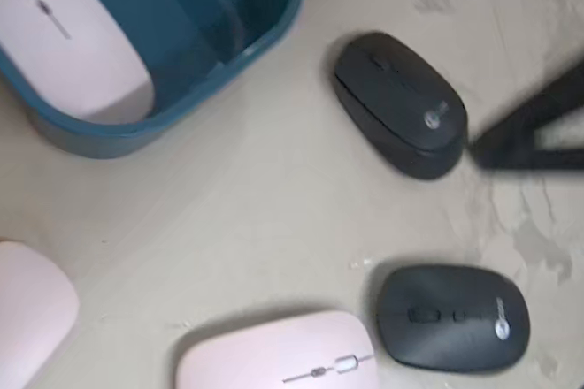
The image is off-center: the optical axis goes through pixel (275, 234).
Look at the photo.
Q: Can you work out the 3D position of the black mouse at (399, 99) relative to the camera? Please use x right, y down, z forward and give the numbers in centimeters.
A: [8.6, -7.1, 35.4]
